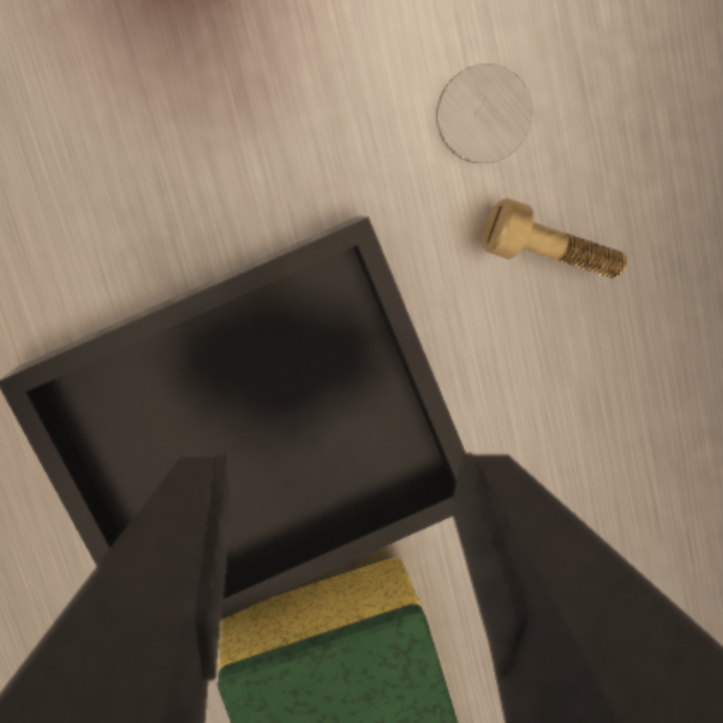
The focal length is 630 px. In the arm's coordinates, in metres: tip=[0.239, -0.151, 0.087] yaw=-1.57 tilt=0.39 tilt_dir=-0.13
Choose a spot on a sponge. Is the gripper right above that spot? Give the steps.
Sponge: at (340, 680)
Where the gripper would land: (309, 380)
Gap right in the image ≈ 0.006 m
Gap up in the image ≈ -0.072 m
Image right, in the arm's axes = (cos(yaw), sin(yaw)) = (cos(-1.57), sin(-1.57)) = (0.001, -1.000)
Image up, in the arm's axes = (-sin(yaw), cos(yaw)) = (1.000, 0.001)
Move = gap right × image right + gap up × image up = 0.006 × (0.001, -1.000) + (-0.072) × (1.000, 0.001) = (-0.072, -0.006) m
New position = tip + move = (0.239, -0.151) + (-0.072, -0.006) = (0.167, -0.157) m
Length of the move = √((-0.072)² + (-0.006)²) = 0.072 m
Lined up (within 0.02 m)? 0.072 ≥ 0.02, so no
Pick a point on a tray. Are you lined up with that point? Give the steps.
Tray: at (261, 404)
Where the gripper would land: (309, 380)
Gap right in the image ≈ -0.014 m
Gap up in the image ≈ -0.006 m
Image right, in the arm's axes = (cos(yaw), sin(yaw)) = (cos(-1.57), sin(-1.57)) = (0.001, -1.000)
Image up, in the arm's axes = (-sin(yaw), cos(yaw)) = (1.000, 0.001)
Move = gap right × image right + gap up × image up = -0.014 × (0.001, -1.000) + (-0.006) × (1.000, 0.001) = (-0.006, 0.014) m
New position = tip + move = (0.239, -0.151) + (-0.006, 0.014) = (0.233, -0.137) m
Length of the move = √((-0.006)² + 0.014²) = 0.015 m
Lined up (within 0.02 m)? 0.015 < 0.02, so yes
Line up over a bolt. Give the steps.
Bolt: at (521, 230)
Where the gripper would land: (309, 380)
Gap right in the image ≈ 0.052 m
Gap up in the image ≈ 0.042 m
Image right, in the arm's axes = (cos(yaw), sin(yaw)) = (cos(-1.57), sin(-1.57)) = (0.001, -1.000)
Image up, in the arm's axes = (-sin(yaw), cos(yaw)) = (1.000, 0.001)
Move = gap right × image right + gap up × image up = 0.052 × (0.001, -1.000) + 0.042 × (1.000, 0.001) = (0.042, -0.052) m
New position = tip + move = (0.239, -0.151) + (0.042, -0.052) = (0.281, -0.203) m
Length of the move = √(0.042² + (-0.052)²) = 0.067 m
Already lined up (within 0.02 m)? 0.067 ≥ 0.02, so no
